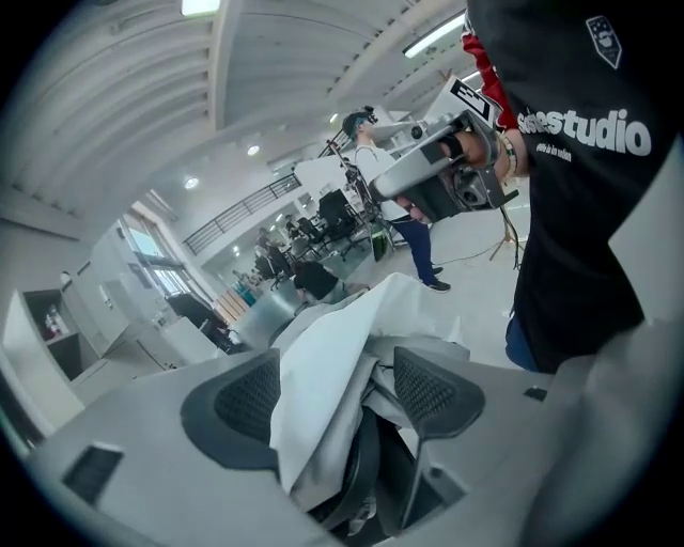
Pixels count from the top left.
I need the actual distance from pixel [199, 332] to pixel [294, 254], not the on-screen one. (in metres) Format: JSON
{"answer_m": 3.0}
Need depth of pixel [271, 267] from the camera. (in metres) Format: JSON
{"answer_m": 4.4}
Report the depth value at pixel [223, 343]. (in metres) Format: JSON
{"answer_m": 2.2}
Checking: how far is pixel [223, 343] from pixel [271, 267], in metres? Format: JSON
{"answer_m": 2.6}
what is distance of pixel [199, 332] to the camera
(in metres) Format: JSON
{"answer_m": 1.4}
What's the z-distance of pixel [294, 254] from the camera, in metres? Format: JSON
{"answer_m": 4.1}
